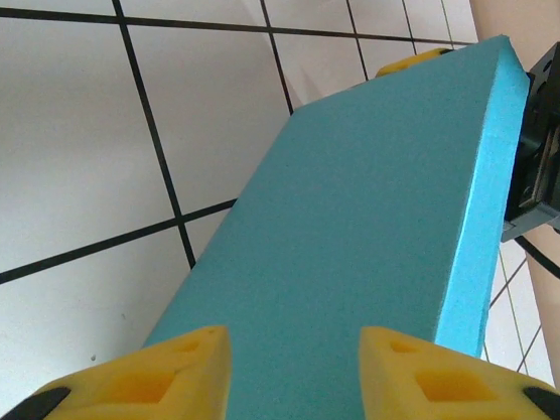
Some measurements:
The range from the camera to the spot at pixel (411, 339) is 81mm.
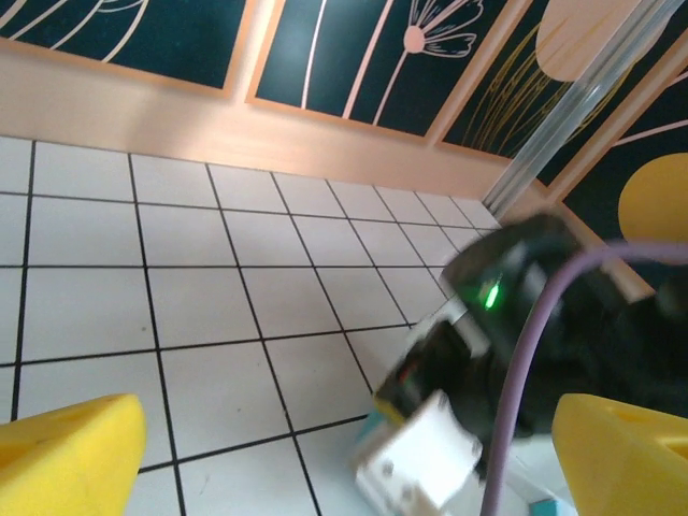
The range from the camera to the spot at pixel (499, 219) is 918mm.
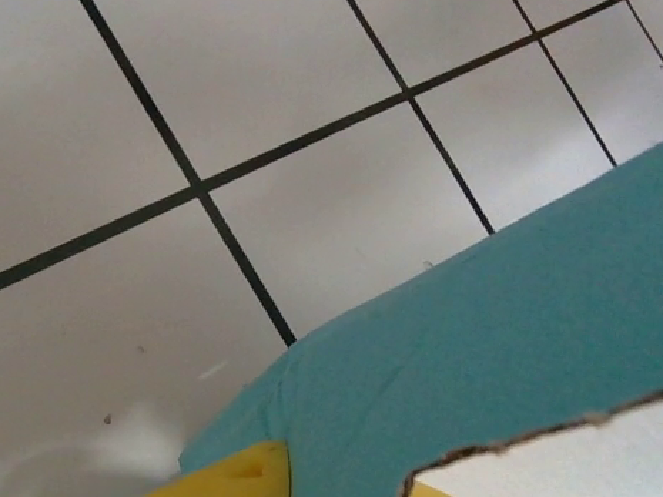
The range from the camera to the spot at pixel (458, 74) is 245mm.
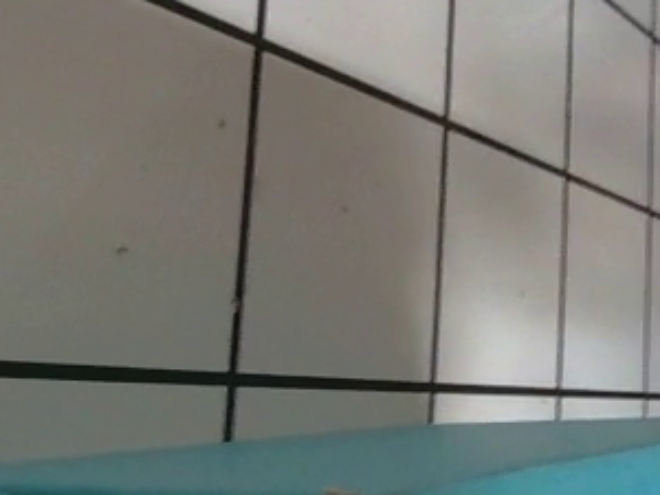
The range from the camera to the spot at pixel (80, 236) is 212mm.
